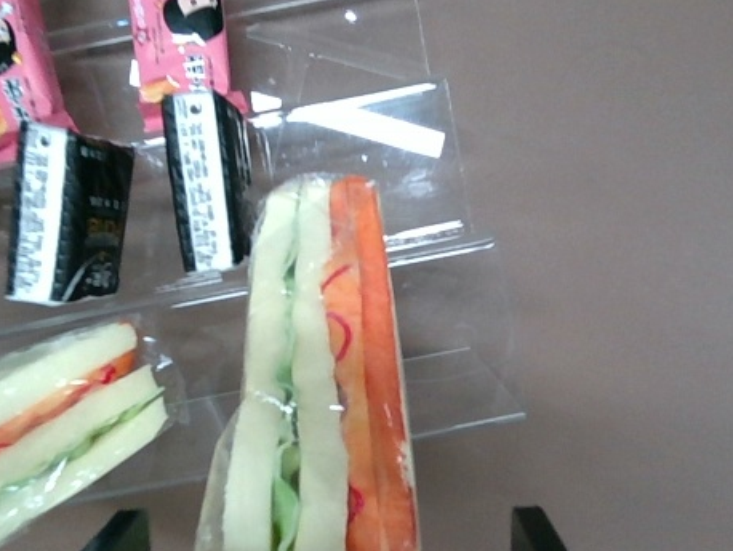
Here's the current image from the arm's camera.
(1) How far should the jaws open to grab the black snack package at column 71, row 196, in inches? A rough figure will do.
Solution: 2 inches.
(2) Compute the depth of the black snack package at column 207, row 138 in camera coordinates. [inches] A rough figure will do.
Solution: 10 inches.
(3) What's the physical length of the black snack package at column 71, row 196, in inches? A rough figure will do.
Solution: 3 inches.
